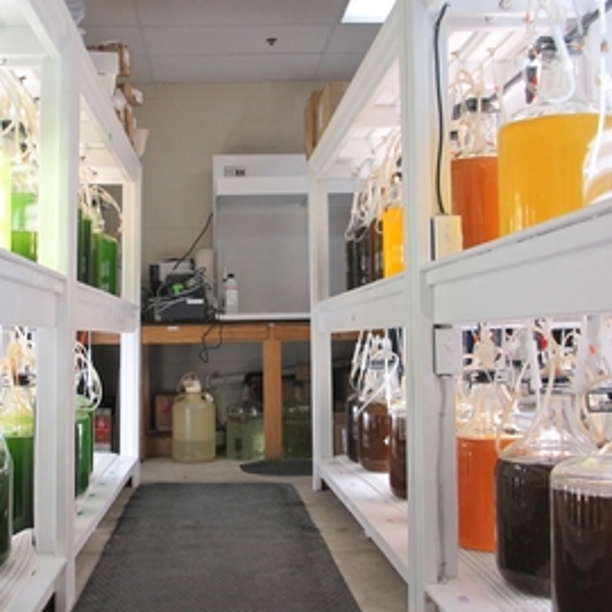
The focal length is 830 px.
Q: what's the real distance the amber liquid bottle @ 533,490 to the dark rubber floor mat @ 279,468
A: 2.32 metres.
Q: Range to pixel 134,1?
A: 4.47 metres.
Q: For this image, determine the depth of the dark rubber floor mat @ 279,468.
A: 4.20 metres.
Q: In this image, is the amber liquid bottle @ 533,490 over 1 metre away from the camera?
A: Yep.
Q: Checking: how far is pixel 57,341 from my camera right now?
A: 2.34 metres.
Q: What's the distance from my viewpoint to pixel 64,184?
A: 2.38 metres.
